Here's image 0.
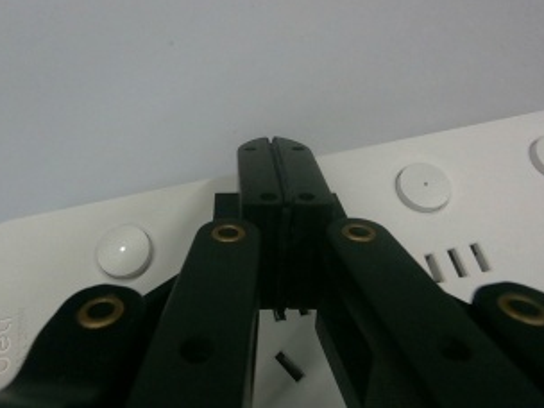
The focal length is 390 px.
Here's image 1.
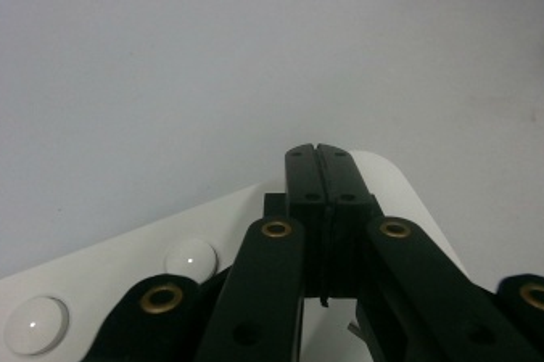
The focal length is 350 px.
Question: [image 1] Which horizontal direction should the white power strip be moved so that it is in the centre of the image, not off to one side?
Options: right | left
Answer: right

